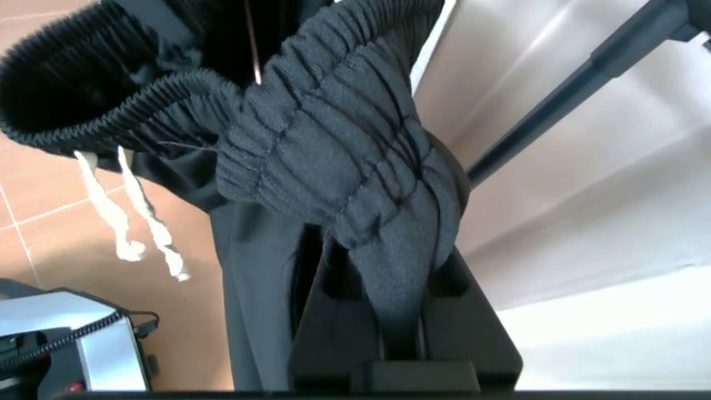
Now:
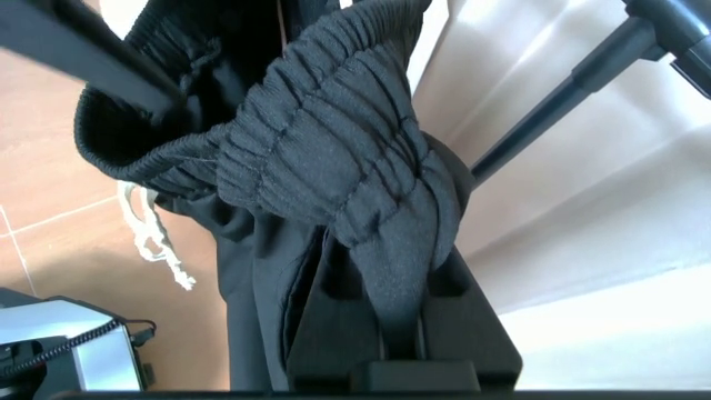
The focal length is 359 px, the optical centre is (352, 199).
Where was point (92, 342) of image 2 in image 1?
[96, 334]
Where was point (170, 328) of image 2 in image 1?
[172, 320]
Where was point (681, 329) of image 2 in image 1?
[694, 327]
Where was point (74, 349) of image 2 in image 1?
[78, 340]
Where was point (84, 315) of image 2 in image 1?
[88, 306]
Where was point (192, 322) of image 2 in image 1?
[196, 314]
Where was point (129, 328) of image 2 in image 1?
[132, 320]
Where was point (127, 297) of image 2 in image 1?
[130, 288]
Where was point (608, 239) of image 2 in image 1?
[619, 234]
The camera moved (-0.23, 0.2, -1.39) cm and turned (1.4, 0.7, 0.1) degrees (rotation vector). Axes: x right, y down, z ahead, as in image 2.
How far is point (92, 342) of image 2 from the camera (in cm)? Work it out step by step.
In image 1: (96, 334)
Lens distortion: small
Corrected for the turn = (96, 334) rotated by (-1.4, -0.7, -0.1) degrees = (87, 346)
Disparity in x = 87 − 92 = -5 px, too small to triangulate
Depth ≈ 82.1 cm
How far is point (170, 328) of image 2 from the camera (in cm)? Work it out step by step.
In image 1: (172, 320)
Lens distortion: small
Corrected for the turn = (172, 320) rotated by (-1.4, -0.7, -0.1) degrees = (165, 331)
Disparity in x = 165 − 170 = -5 px, too small to triangulate
Depth ≈ 112.2 cm
